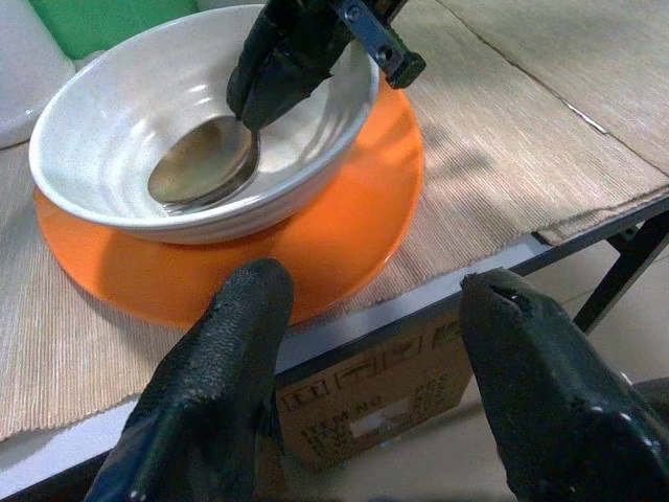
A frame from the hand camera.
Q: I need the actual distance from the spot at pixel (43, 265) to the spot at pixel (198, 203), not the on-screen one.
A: Looks like 9.9 centimetres.
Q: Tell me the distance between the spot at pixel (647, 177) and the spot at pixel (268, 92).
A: It comes to 19.7 centimetres.
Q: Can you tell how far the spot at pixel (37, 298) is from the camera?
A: Maybe 22.0 centimetres.
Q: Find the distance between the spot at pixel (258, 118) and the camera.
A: Approximately 21.6 centimetres.
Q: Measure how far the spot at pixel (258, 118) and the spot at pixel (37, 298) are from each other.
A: I'd say 14.8 centimetres.
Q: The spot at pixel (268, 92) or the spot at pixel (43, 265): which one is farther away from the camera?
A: The spot at pixel (43, 265) is the more distant one.
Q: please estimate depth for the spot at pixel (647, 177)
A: It's roughly 21.8 centimetres from the lens.
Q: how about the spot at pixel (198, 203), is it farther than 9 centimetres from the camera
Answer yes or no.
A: yes
